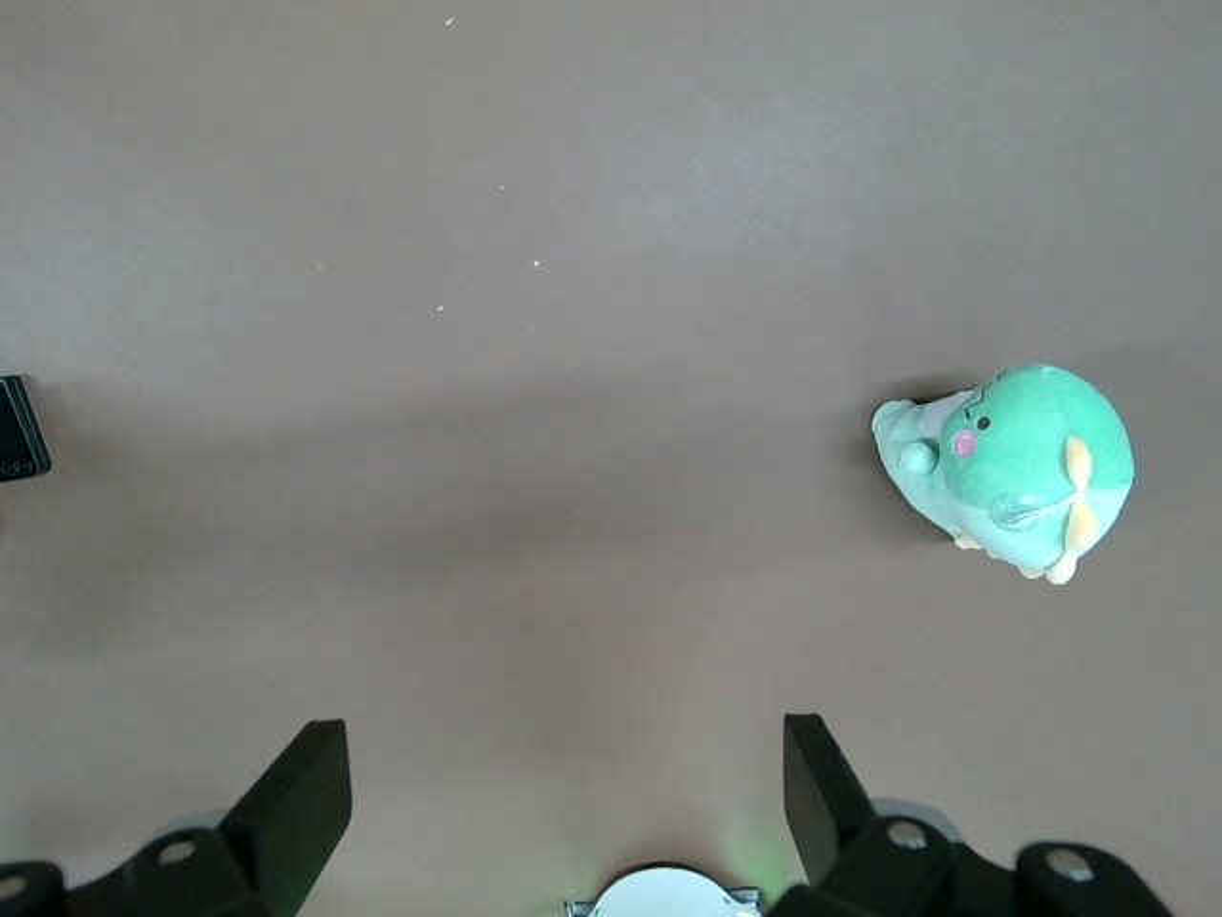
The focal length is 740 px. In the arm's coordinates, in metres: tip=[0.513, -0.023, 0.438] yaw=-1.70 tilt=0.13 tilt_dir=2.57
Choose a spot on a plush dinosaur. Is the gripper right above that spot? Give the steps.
Plush dinosaur: pixel (1016, 463)
Where the gripper would land: (627, 405)
Offset right in the image ≈ 0.230 m
Offset up in the image ≈ -0.008 m
Image right, in the arm's axes = (cos(yaw), sin(yaw)) = (cos(-1.70), sin(-1.70)) = (-0.129, -0.992)
Image up, in the arm's axes = (-sin(yaw), cos(yaw)) = (0.992, -0.129)
Move = offset right * image right + offset up * image up = 0.230 * (-0.129, -0.992) + (-0.008) * (0.992, -0.129) = (-0.038, -0.227) m
Goal = tip + move = (0.513, -0.023) + (-0.038, -0.227) = (0.475, -0.250) m
Length of the move = sqrt((-0.038)^2 + (-0.227)^2) = 0.230 m
Lined up (within 0.02 m)? 0.230 >= 0.02, so no
